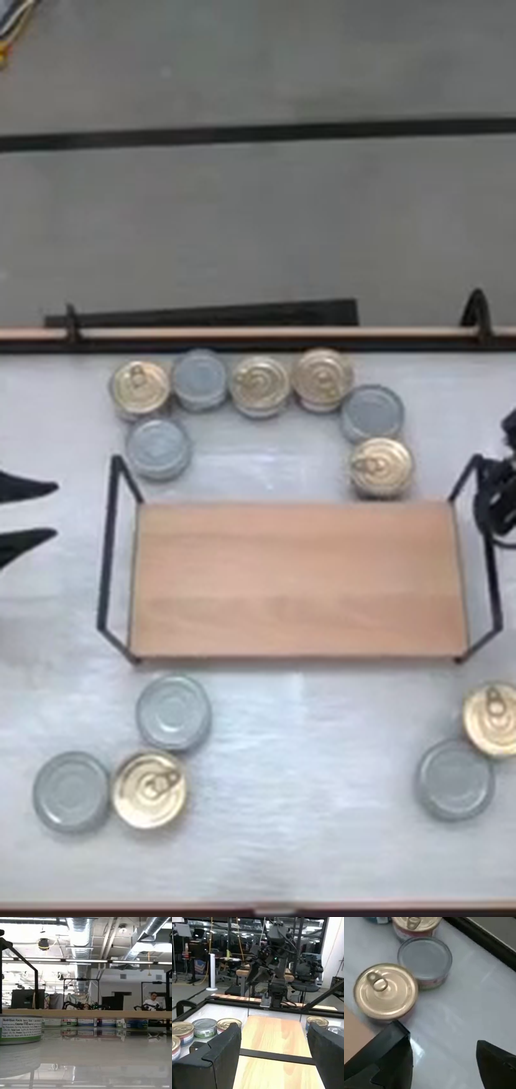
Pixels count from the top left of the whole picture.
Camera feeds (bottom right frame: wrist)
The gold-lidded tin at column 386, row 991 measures 3.2 in across.
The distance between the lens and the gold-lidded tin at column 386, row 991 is 9.7 in.
